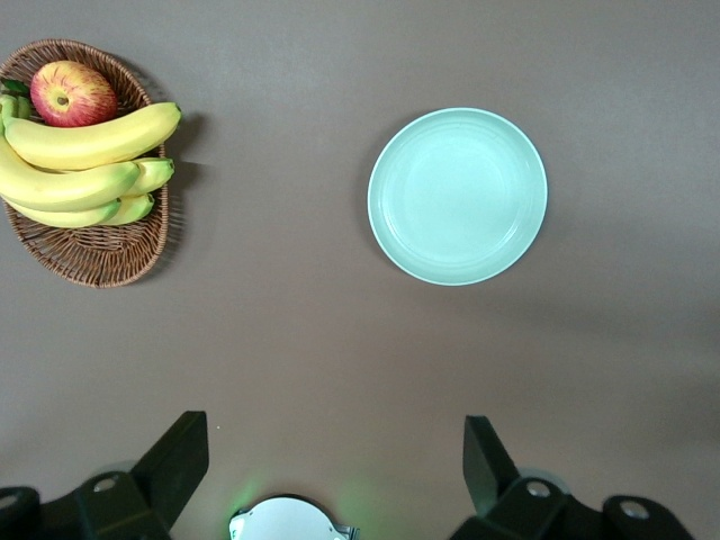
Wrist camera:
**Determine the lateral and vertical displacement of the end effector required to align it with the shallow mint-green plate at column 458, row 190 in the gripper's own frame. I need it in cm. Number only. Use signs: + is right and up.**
12.0, 12.9

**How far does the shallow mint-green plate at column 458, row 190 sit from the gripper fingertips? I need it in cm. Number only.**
39.5

